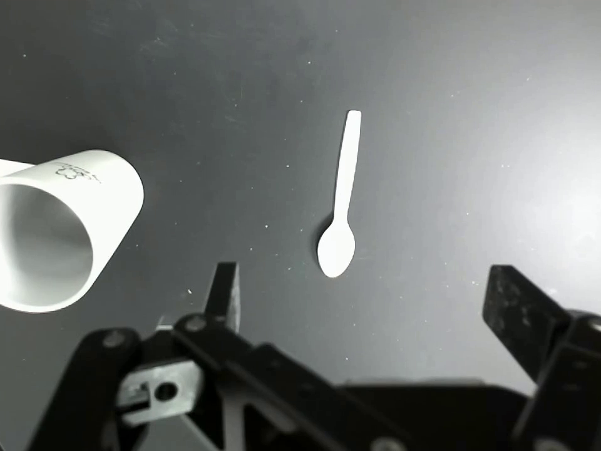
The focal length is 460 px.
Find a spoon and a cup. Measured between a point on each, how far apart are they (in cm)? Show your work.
Spoon: pixel (335, 245), depth ≈ 40.2 cm
Cup: pixel (41, 223), depth ≈ 34.4 cm
Offset across the image ≈ 22.9 cm
Depth offset = 40.2 − 34.4 = 5.8 cm
Straight-line distance = √(offset across the image² + depth offset²) = √(22.9² + 5.8²) = 23.6 cm
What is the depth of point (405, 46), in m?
0.348
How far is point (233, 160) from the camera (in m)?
0.378
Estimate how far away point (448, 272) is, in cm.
41.4
